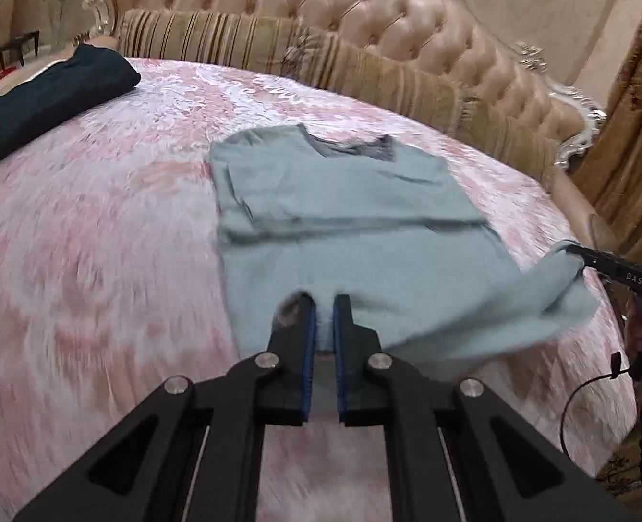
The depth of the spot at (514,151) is 82.8 cm.
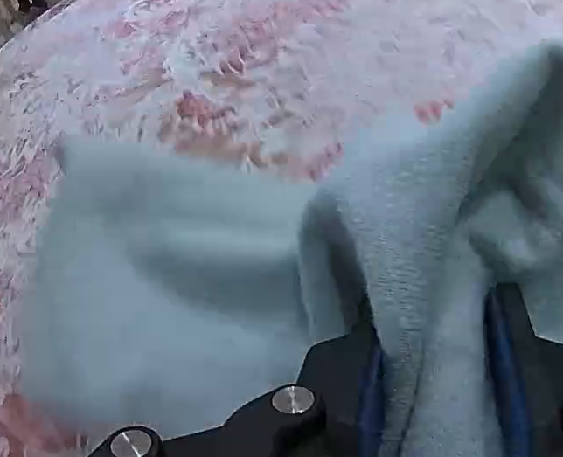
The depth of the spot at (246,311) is 17.3 cm.
